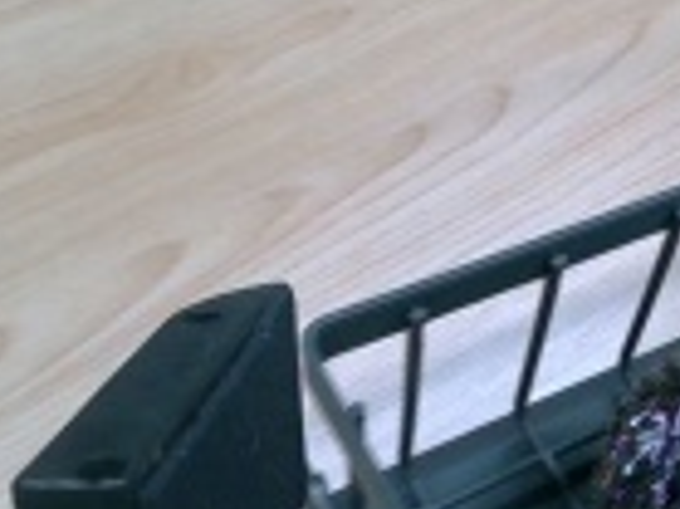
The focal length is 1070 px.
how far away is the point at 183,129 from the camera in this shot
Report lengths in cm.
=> 33.4 cm.
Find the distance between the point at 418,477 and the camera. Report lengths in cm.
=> 22.0 cm.
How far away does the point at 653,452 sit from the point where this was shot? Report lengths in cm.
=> 17.0 cm.
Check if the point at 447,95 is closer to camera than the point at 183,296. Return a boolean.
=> False
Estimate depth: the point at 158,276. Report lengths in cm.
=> 30.2 cm.
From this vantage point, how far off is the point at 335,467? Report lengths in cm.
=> 26.8 cm.
